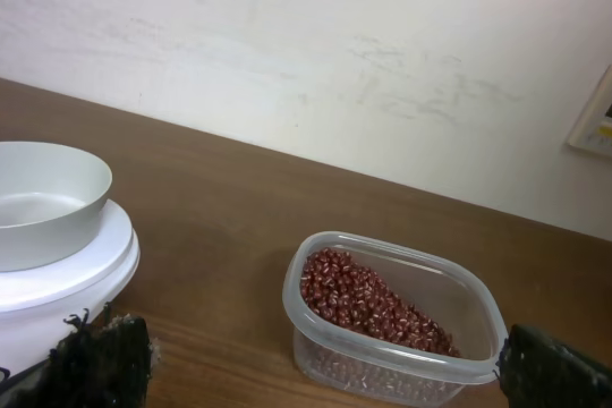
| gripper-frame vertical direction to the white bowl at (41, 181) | Down |
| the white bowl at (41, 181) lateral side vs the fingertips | Left |
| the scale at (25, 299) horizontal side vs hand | Left |
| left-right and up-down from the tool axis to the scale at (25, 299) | 198 millimetres left, then 83 millimetres down |
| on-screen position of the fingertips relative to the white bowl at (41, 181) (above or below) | Below |
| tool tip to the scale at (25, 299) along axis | 115 millimetres |
